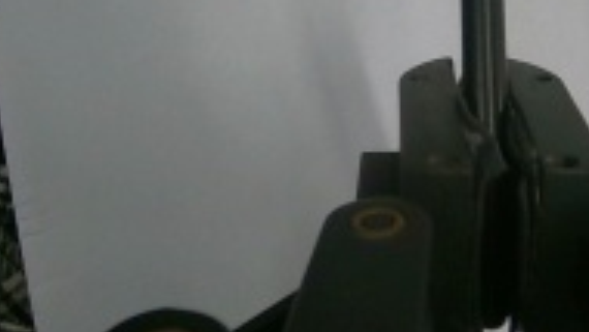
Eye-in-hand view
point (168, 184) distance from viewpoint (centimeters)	16.4
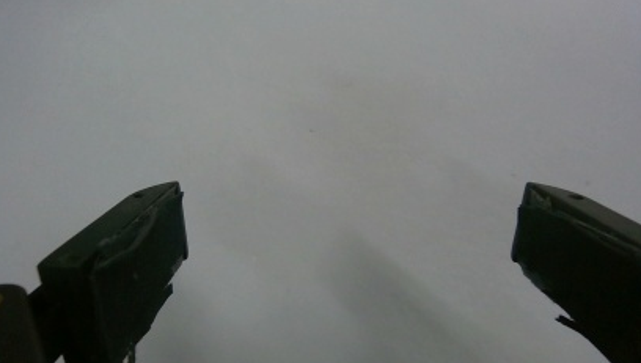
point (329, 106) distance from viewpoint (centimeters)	19.2
